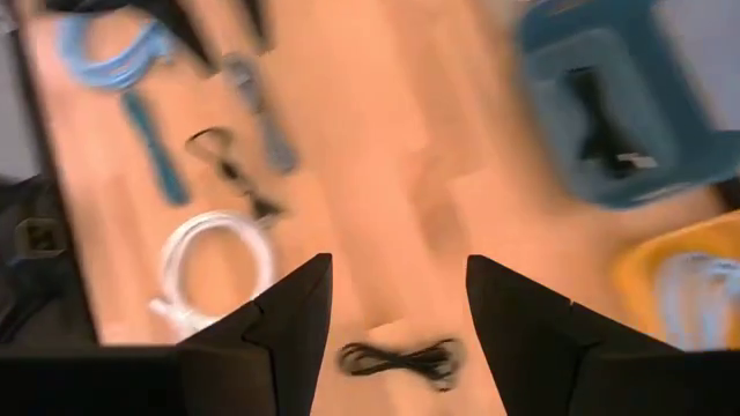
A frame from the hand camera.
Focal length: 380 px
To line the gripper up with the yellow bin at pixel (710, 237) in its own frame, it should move 32 cm to the right and 10 cm down.
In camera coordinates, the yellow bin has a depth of 36 cm.
